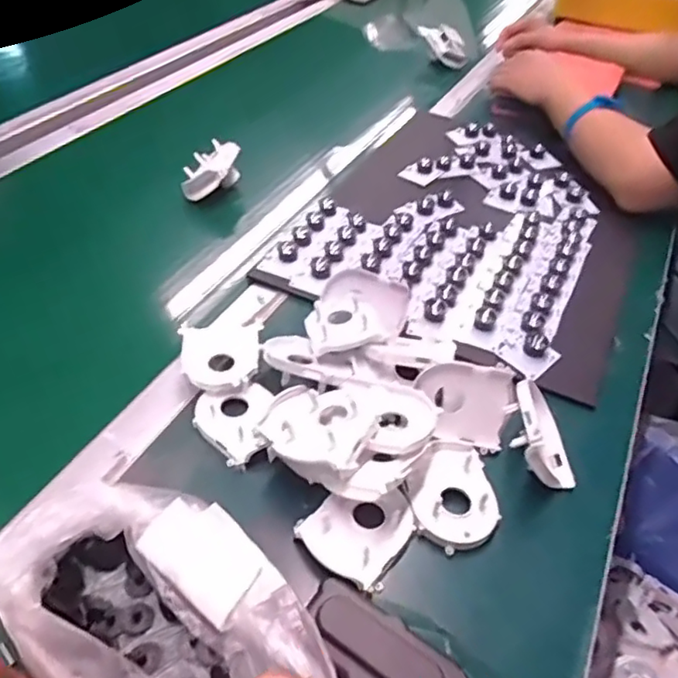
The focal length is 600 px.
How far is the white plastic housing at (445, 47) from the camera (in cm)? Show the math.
Opposite edges: (416, 27), (465, 64)
Actual size ~ 11.0 cm
Apparent size = sqrt((465 - 416)**2 + (64 - 27)**2) = 61 px
Distance from the camera = focal length * actual size / apparent size = 600 * 11.0 / 61 = 108.2 cm
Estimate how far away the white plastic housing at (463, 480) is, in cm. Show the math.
Opposite edges: (432, 446), (470, 550)
Actual size ~ 8.4 cm
Apparent size = sqrt((470 - 432)**2 + (550 - 446)**2) = 111 px
Distance from the camera = focal length * actual size / apparent size = 600 * 8.4 / 111 = 45.4 cm
